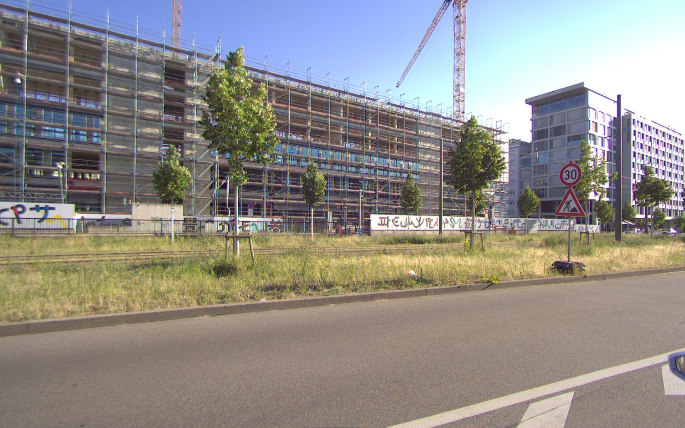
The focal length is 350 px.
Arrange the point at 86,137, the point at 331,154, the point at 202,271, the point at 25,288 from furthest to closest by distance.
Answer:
the point at 331,154 → the point at 86,137 → the point at 202,271 → the point at 25,288

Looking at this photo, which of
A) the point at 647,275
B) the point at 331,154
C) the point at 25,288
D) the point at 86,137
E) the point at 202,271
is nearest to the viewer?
the point at 25,288

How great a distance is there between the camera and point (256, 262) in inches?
358

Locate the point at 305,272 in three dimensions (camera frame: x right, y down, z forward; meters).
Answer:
(-0.93, 1.24, 8.14)

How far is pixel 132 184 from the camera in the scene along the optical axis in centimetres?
3849

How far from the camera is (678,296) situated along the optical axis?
6.96 meters

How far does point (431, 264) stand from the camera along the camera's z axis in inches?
394

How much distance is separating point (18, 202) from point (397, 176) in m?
47.2

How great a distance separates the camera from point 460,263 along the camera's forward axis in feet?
32.2

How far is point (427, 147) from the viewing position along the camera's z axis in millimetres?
63115

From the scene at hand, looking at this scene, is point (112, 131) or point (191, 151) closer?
point (112, 131)

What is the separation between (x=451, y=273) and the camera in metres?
8.57

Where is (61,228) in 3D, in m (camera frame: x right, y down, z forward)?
(-20.59, 0.80, 25.45)

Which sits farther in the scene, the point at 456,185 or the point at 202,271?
the point at 456,185

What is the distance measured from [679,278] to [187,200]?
1674 inches

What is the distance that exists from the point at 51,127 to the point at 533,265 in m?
44.5

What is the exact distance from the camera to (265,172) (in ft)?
153

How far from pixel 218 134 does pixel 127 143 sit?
35522 mm

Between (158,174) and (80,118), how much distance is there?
71.0 feet

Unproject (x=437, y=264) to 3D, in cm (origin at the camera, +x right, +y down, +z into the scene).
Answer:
(271, 136, 1033)

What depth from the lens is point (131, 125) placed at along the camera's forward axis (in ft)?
126

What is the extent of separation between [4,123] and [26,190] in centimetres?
617

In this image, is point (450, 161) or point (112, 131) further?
point (112, 131)
